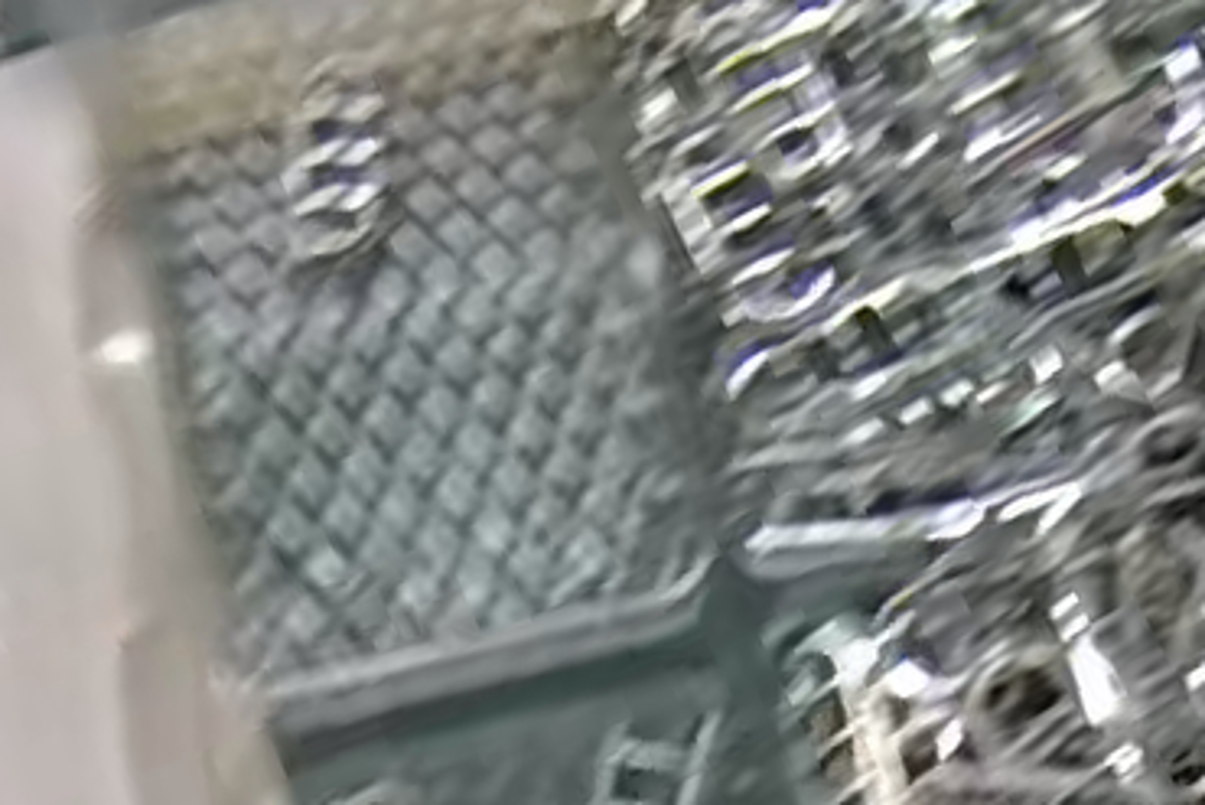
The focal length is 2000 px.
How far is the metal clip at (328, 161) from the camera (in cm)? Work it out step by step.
Opposite edges: (333, 58), (333, 261)
Physical size ≈ 4.7 cm
Size in the image = 261 - 58 = 203 px
Distance from the camera = focal length · physical size / size in the image = 2000 · 4.7 / 203 = 46.3 cm
